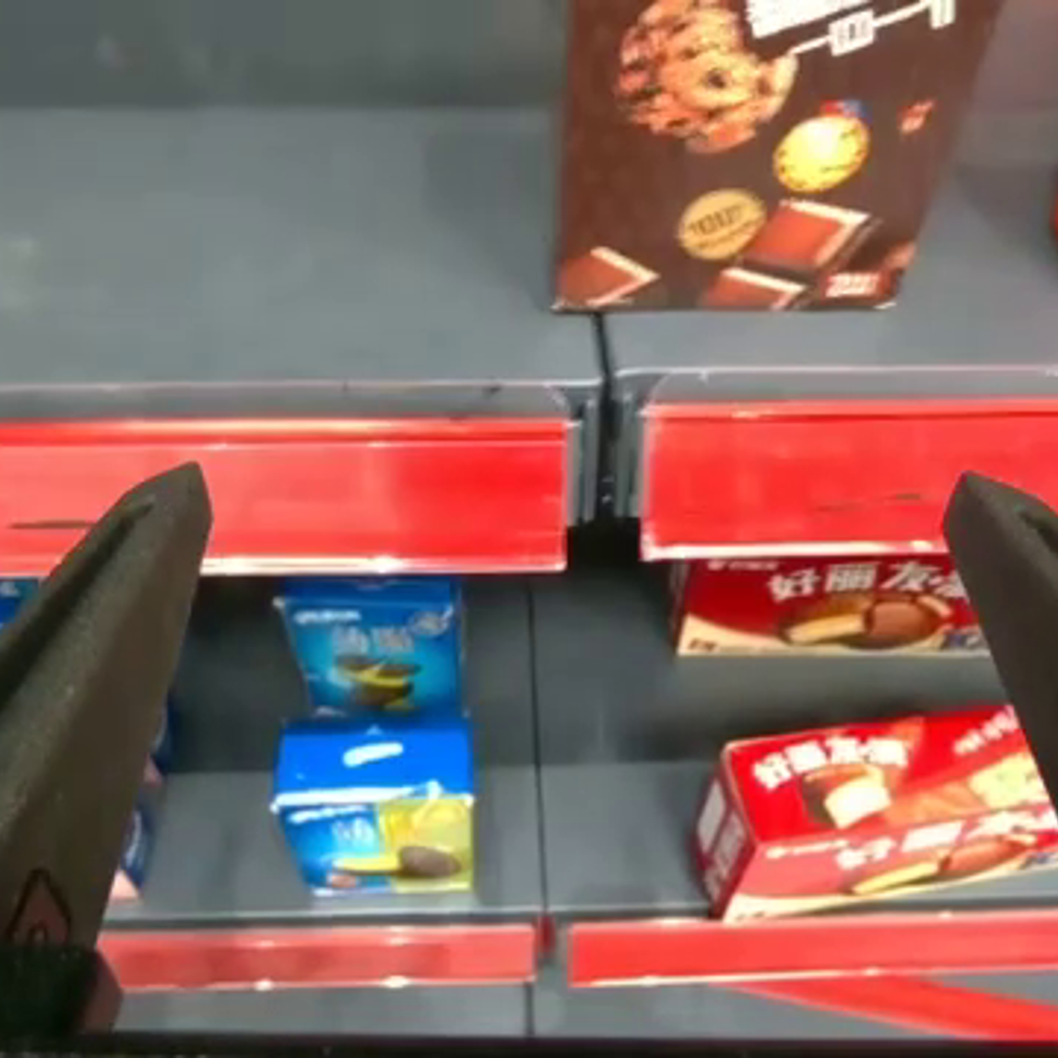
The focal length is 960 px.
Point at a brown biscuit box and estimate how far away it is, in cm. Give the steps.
Location: (765, 113)
Edge pixels: (562, 155), (947, 155)
Apparent size = 947 - 562 = 385 px
Actual size: about 8.7 cm
Depth = focal length * actual size / apparent size = 960 * 8.7 / 385 = 21.7 cm
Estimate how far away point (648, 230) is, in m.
0.23
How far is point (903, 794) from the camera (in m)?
0.46
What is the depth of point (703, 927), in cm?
52.1
